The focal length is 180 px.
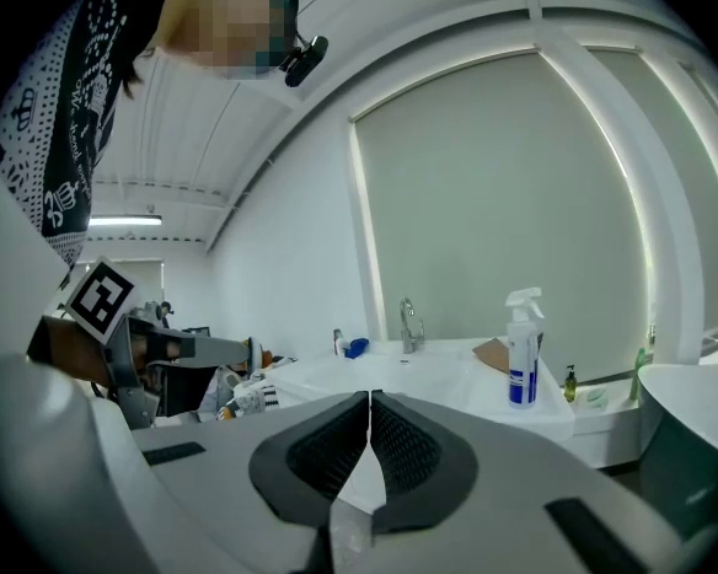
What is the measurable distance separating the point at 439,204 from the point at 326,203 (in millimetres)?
751

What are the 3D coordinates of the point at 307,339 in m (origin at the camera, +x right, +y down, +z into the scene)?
(-0.396, 0.403, 1.367)

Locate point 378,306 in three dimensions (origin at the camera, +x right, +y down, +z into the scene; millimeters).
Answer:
(118, 123, 1141)

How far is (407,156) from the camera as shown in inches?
41.69

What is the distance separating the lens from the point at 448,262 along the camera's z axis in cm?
92.9

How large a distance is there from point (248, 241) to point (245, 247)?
0.129m

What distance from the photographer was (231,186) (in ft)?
7.511

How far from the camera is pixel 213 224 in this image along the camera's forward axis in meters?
3.010

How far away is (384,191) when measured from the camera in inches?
45.93

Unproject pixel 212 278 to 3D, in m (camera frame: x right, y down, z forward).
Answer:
(-3.162, -0.227, 3.449)

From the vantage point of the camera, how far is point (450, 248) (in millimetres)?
920

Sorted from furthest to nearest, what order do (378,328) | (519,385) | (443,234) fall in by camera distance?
(378,328)
(443,234)
(519,385)

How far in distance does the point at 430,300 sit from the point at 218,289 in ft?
12.370

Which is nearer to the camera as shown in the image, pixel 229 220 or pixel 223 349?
pixel 223 349

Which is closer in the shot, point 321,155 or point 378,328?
point 378,328

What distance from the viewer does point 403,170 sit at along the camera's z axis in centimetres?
107.7

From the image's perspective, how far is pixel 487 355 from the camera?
0.545 meters

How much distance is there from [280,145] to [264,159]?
242 mm

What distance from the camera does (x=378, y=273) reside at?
1.184 metres

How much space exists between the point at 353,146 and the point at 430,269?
1.144 m

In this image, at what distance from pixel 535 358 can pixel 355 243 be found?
0.983 metres

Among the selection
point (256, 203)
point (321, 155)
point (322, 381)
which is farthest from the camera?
point (256, 203)

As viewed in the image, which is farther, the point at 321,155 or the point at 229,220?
the point at 229,220
